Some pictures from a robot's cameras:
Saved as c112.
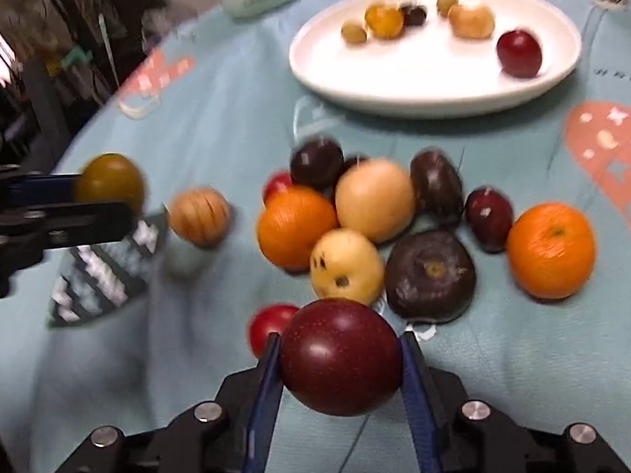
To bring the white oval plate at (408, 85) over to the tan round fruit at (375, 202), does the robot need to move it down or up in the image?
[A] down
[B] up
A
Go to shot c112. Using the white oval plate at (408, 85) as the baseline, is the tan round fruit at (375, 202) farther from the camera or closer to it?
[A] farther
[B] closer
B
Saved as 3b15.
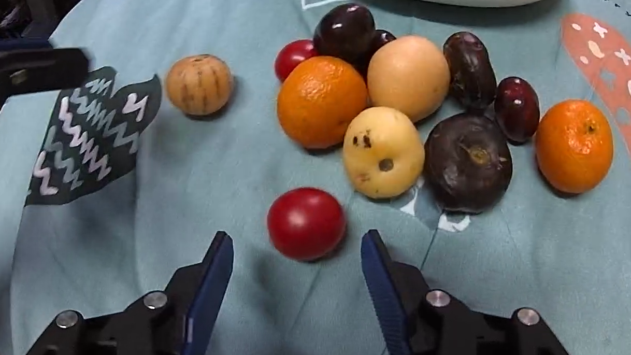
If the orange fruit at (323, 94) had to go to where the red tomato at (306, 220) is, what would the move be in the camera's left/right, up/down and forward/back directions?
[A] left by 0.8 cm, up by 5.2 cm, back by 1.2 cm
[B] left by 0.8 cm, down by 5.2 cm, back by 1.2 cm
B
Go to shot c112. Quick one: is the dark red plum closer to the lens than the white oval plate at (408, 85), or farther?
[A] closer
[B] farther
A
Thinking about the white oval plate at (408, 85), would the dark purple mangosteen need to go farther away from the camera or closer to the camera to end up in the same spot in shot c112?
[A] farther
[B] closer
A
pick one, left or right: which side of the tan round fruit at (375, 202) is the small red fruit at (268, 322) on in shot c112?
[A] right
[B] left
B
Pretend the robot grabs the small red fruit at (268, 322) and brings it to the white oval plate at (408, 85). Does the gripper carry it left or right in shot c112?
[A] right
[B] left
A
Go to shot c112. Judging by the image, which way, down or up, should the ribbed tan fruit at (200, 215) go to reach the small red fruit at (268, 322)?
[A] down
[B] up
A
